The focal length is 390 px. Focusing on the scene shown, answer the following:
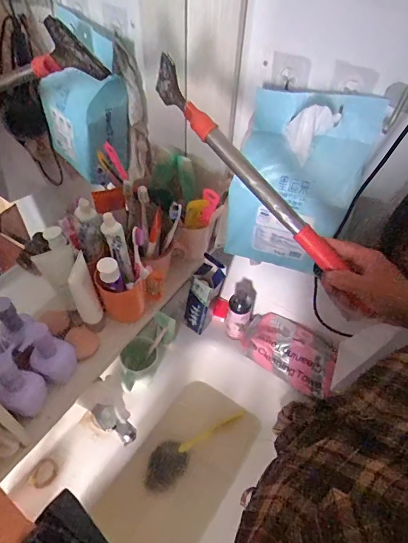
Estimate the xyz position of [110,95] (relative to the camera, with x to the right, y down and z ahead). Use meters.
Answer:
(-0.170, -0.321, 0.703)

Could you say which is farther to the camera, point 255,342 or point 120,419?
point 255,342

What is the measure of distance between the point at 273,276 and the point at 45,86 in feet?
2.023

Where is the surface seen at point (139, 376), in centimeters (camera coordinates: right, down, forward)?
(-14.0, 22.9, 84.5)

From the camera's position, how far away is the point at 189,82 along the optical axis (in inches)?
24.90

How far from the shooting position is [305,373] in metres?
0.867

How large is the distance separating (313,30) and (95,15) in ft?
1.324

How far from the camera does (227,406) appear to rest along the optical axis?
0.995 metres

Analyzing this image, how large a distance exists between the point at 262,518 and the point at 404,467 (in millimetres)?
93

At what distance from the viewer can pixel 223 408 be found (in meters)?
0.996

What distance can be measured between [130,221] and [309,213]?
30.8cm

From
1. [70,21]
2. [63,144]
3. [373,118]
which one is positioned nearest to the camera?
[373,118]

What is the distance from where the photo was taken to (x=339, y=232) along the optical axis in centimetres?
60.1

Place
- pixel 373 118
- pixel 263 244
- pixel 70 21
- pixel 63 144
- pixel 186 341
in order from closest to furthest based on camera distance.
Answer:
pixel 373 118
pixel 263 244
pixel 70 21
pixel 63 144
pixel 186 341

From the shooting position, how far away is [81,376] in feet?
2.105

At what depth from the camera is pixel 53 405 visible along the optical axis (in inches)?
23.82

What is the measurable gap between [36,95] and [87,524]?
2.586 ft

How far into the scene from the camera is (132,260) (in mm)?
637

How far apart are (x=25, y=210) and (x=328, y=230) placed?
1209mm

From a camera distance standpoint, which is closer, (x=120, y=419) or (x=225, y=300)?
(x=120, y=419)

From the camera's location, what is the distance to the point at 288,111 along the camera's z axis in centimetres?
56.3

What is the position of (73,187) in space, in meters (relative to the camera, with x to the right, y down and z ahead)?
(-0.333, -0.214, 0.985)

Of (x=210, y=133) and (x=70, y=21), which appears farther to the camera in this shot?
(x=70, y=21)
